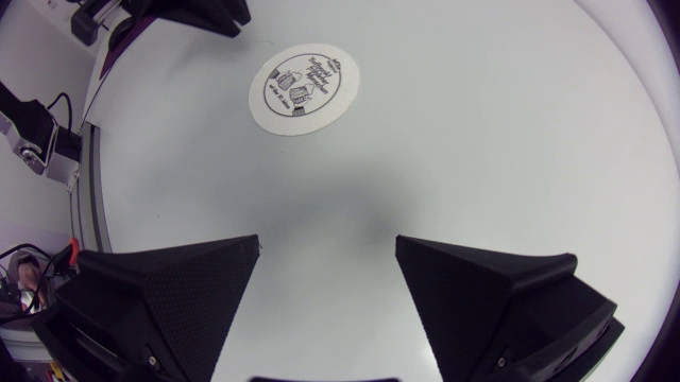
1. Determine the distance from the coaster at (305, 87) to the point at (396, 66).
Approx. 0.081 metres
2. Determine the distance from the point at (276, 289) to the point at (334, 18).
Approx. 0.261 metres
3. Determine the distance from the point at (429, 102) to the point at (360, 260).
Approx. 0.130 metres
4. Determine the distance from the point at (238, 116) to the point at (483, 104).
Approx. 0.214 metres
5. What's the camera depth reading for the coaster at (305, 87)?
Approx. 0.198 metres
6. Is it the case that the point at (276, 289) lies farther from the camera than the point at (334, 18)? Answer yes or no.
No
